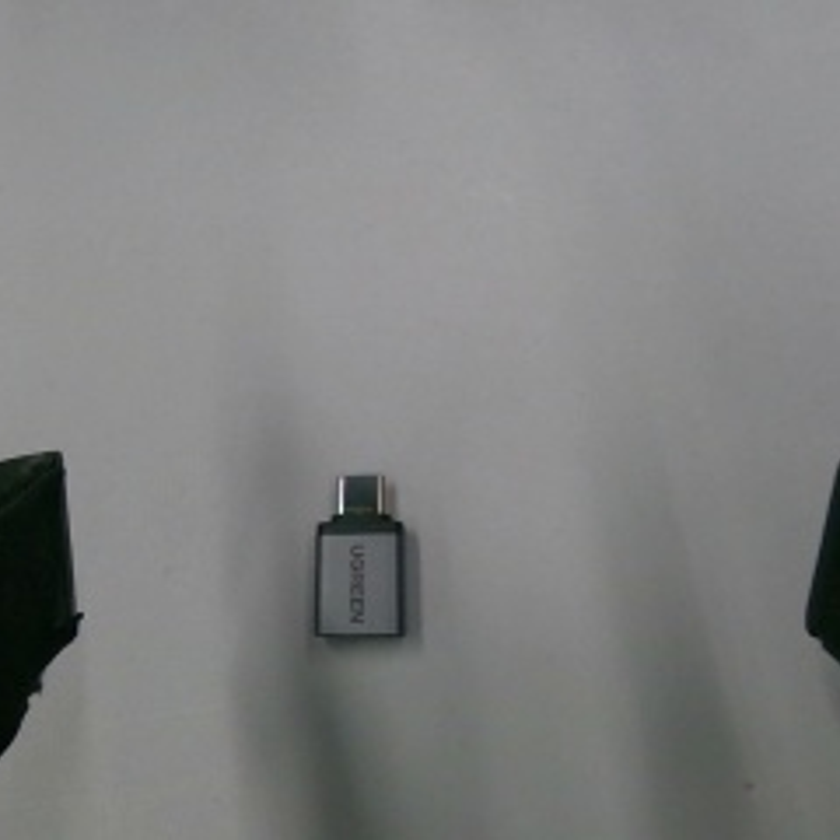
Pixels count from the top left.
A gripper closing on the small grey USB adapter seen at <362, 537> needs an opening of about 1.4 cm.
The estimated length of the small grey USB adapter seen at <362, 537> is 2.6 cm.
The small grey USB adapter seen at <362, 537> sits 12.3 cm from the camera.
